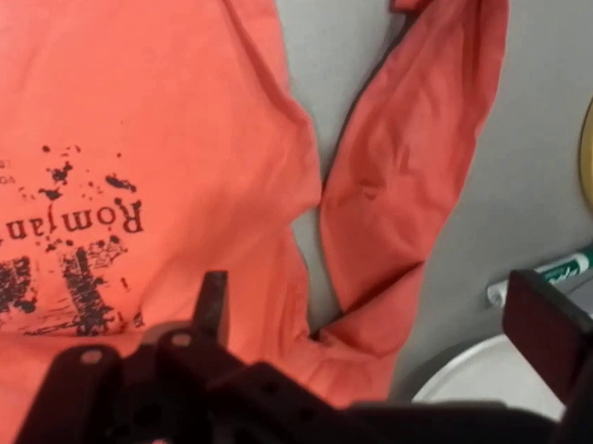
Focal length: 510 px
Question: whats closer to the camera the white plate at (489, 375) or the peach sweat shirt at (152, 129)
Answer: the peach sweat shirt

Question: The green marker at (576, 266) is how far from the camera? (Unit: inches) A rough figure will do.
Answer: 18 inches

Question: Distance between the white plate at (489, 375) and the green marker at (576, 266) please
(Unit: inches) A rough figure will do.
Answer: 5 inches

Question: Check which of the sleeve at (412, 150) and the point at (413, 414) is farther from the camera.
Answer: the sleeve at (412, 150)

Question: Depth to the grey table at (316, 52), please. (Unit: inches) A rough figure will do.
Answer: 13 inches

